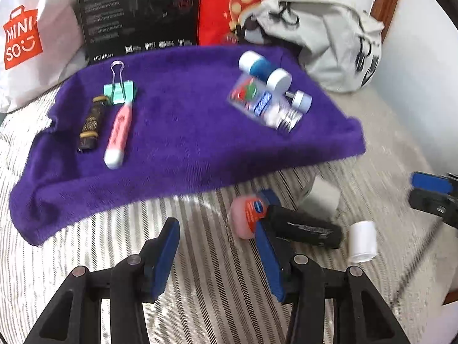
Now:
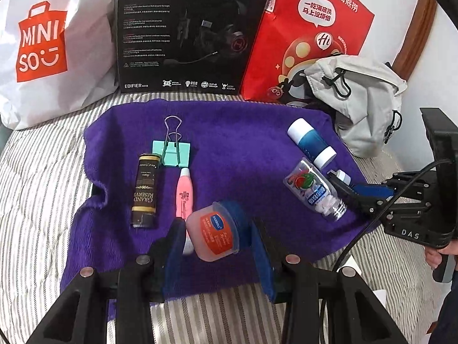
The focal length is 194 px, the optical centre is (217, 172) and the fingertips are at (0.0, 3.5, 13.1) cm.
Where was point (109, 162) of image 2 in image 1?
[68, 108]
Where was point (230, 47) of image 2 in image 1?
[177, 7]
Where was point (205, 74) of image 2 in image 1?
[161, 35]
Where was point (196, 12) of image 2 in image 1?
out of view
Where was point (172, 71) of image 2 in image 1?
[131, 37]
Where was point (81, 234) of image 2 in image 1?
[35, 155]
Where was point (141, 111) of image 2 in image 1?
[99, 69]
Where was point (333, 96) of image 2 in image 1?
[284, 29]
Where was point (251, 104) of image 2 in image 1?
[199, 48]
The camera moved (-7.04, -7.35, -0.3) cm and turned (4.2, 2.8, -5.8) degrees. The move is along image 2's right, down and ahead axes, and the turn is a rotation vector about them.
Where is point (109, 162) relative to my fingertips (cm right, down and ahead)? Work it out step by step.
In image 1: (68, 108)
Lens distortion: too large to triangulate
Estimated depth: about 17.2 cm
Right of the camera: about -10.8 cm
Down from the camera: about -1.0 cm
From the fingertips = (right, down, depth) - fingertips = (-10.8, -1.0, 17.2) - (0.0, 3.5, 13.1) = (-10.8, -4.5, 4.1) cm
Would closing now pinch that exact spot? no
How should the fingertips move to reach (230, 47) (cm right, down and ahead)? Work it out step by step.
In image 1: (177, 7)
Lens distortion: too large to triangulate
Estimated depth: about 25.3 cm
Right of the camera: about 2.0 cm
Down from the camera: about -19.2 cm
From the fingertips = (right, down, depth) - fingertips = (2.0, -19.2, 25.3) - (0.0, 3.5, 13.1) = (2.0, -22.7, 12.2) cm
Would closing now pinch that exact spot? no
